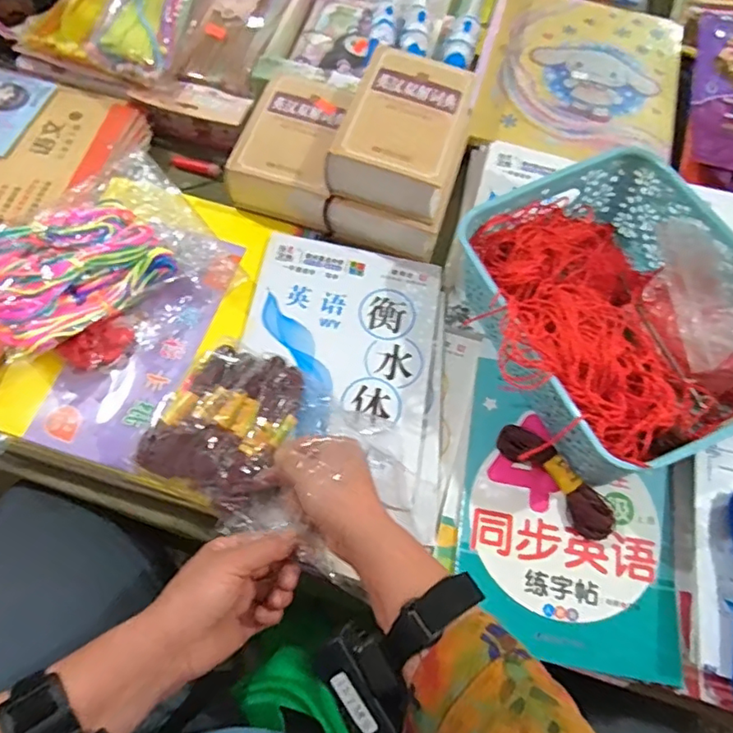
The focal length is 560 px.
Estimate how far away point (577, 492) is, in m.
0.48
